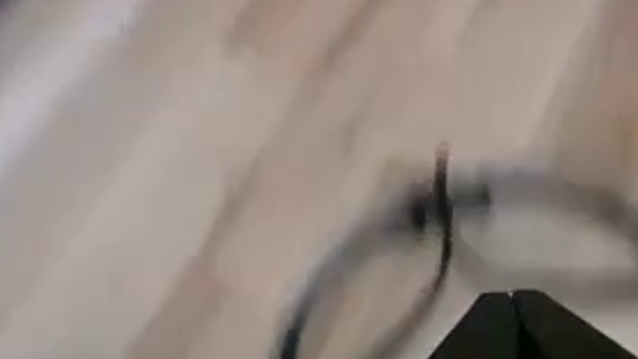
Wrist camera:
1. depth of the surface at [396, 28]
approximately 30.7 cm
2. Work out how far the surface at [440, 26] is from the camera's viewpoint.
approximately 30.5 cm
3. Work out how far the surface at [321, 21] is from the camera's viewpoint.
approximately 31.3 cm
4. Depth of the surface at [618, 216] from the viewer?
approximately 25.5 cm
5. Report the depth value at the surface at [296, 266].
approximately 26.4 cm
